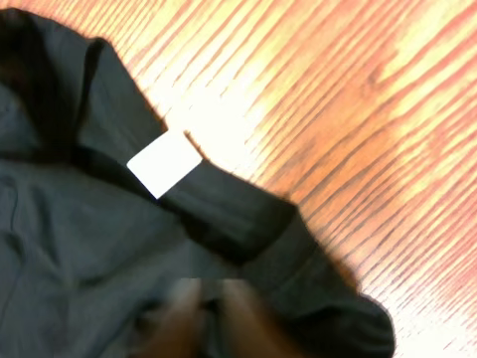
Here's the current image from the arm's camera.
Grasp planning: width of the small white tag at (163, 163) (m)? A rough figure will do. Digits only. 0.04
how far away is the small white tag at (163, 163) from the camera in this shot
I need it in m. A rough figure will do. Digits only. 0.20
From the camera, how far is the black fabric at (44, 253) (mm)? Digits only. 204
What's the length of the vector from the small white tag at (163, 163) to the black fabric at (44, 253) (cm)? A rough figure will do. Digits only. 10
